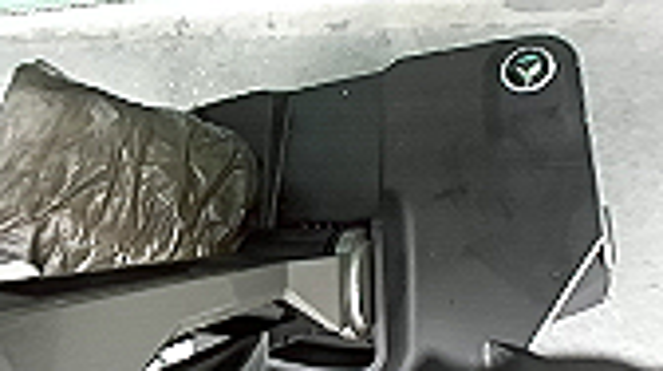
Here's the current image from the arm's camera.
**How far apart are the point at column 76, row 297 and the point at column 163, row 96 in real space, point to point? (in mm)**
961 mm

**Please report the distance between the lens and the point at column 136, row 207. (in mm)**
357 mm

**Please report the distance between the lens and the point at column 518, row 65. (in mm)**
407 mm

**please estimate depth for the point at column 376, row 305
(in mm)**
410 mm

